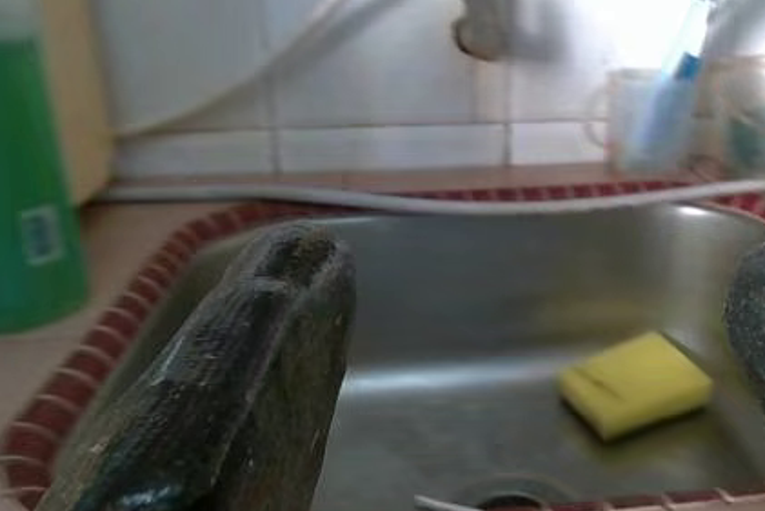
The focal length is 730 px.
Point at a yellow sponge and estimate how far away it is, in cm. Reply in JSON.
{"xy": [638, 382], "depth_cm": 53.0}
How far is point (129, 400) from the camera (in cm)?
6.6
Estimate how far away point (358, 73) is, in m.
0.58
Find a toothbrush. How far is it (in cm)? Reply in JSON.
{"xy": [662, 139], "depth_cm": 56.3}
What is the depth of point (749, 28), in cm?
61.1
